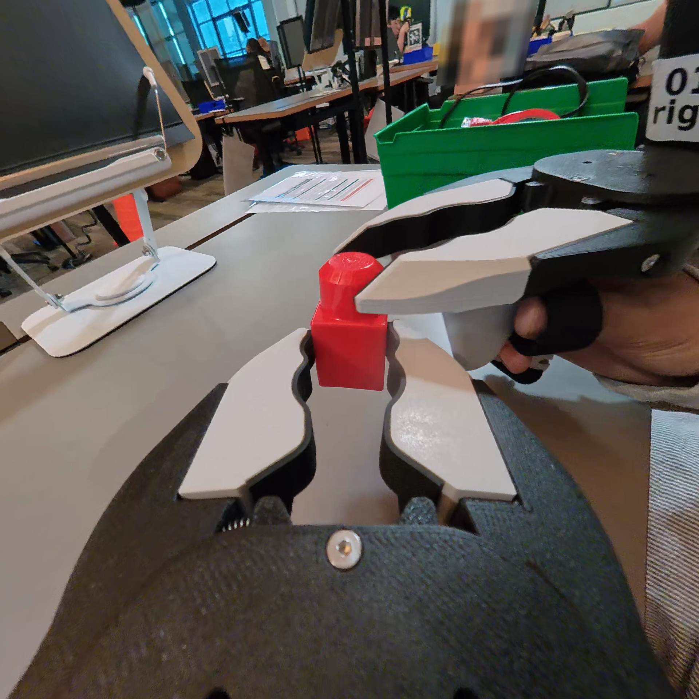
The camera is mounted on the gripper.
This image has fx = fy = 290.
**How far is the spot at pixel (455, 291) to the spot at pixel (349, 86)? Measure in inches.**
Straight line: 124.7 in.

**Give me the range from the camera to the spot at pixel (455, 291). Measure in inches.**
The depth is 3.8 in.

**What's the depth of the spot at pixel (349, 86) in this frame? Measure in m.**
Around 2.418 m.

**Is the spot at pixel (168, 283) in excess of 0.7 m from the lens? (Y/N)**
N

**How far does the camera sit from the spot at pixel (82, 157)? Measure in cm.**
Close to 28.0 cm.

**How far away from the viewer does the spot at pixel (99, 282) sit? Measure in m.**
About 0.437 m.

